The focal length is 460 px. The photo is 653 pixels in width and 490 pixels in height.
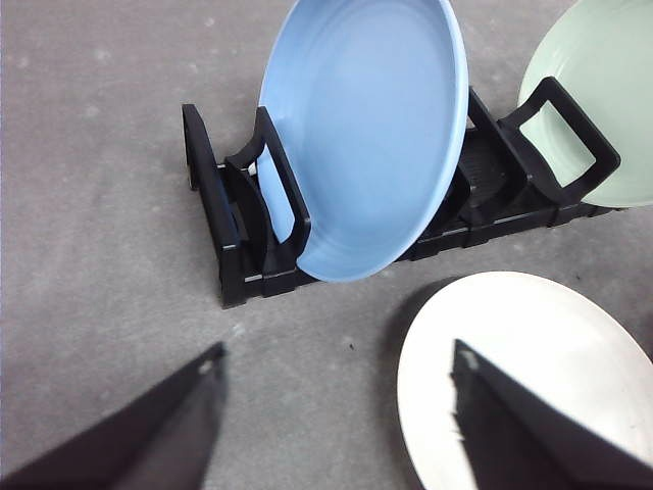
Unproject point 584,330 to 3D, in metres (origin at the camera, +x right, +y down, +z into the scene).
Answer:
(0.191, 0.067, 0.365)

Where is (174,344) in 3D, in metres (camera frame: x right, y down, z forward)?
(-0.110, 0.067, 0.311)

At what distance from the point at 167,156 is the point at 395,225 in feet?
0.728

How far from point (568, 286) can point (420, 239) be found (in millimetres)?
145

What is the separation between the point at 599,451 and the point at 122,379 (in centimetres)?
28.5

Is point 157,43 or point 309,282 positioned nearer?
point 309,282

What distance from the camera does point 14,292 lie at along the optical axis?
308 millimetres

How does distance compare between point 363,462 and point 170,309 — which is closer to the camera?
point 363,462

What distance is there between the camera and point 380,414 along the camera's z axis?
1.031 feet

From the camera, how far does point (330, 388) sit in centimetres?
31.6

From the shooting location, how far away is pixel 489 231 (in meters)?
0.399

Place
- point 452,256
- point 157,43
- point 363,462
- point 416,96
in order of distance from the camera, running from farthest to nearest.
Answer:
point 157,43 → point 452,256 → point 363,462 → point 416,96

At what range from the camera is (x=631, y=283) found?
0.421 m

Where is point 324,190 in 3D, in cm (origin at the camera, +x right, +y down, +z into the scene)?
(-1.1, -4.1, 34.7)

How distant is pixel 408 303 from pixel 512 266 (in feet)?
0.354

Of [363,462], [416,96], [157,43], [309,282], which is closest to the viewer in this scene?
[416,96]

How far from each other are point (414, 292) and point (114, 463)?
0.315 metres

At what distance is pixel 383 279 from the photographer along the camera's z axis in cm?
37.3

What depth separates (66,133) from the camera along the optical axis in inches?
15.14

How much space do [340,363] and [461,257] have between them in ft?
0.482

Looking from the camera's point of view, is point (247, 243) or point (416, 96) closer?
point (416, 96)

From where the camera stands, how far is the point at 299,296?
349 mm

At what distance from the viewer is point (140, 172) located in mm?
379
